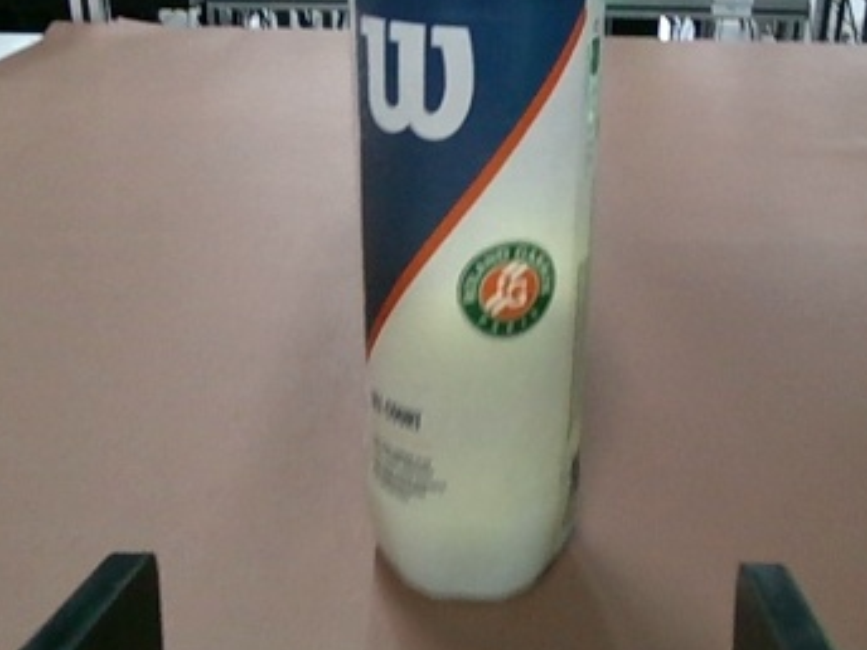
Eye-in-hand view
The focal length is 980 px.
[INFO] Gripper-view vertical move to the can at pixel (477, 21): Up
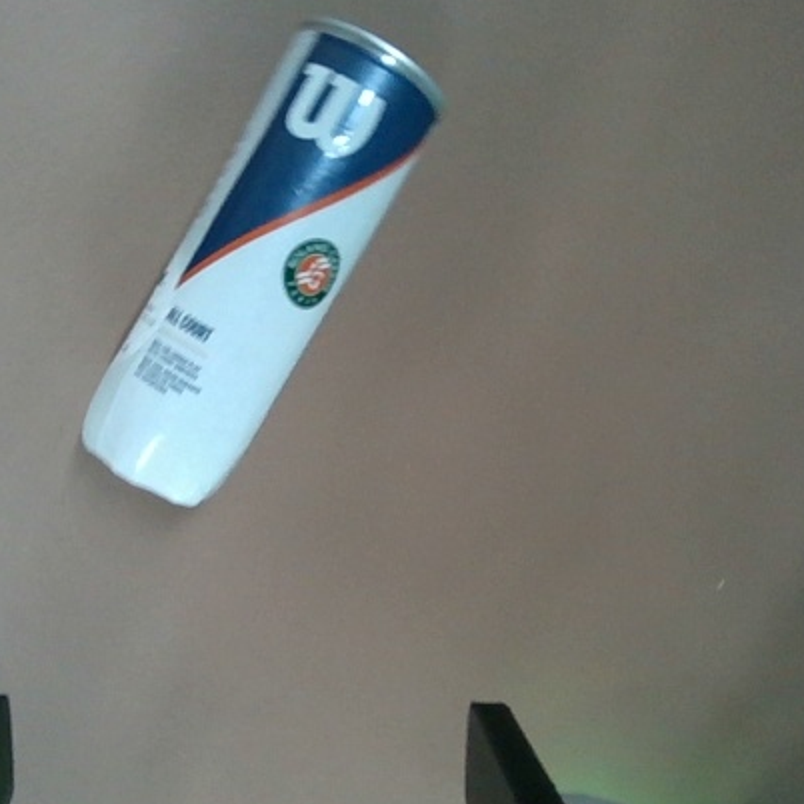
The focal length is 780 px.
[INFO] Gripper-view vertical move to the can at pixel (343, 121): Up
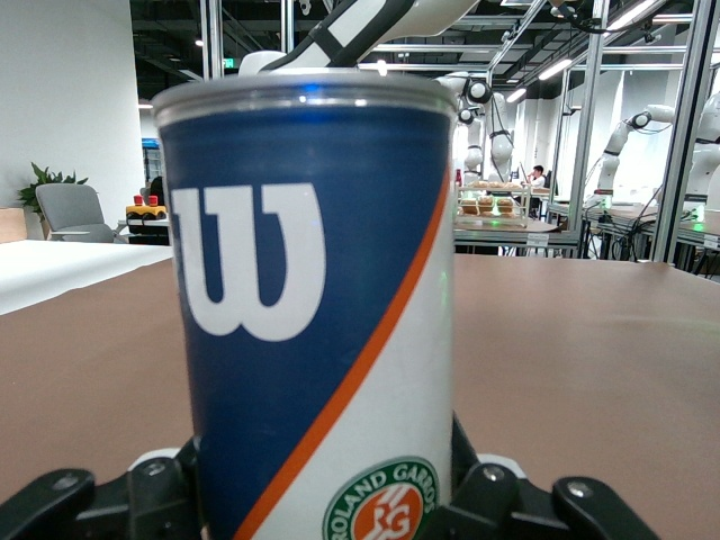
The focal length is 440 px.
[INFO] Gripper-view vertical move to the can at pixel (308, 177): Up
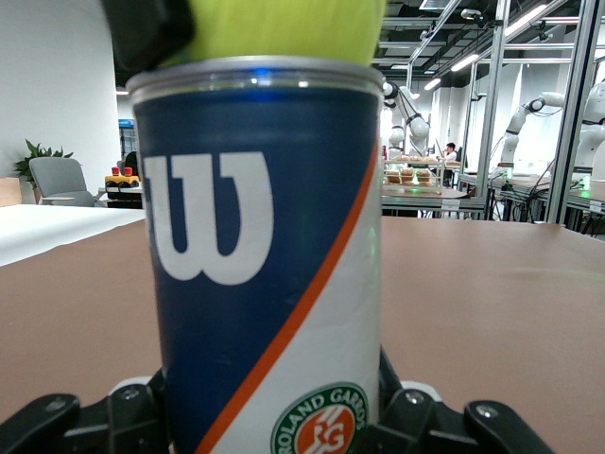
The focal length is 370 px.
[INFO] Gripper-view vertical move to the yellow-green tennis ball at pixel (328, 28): Up
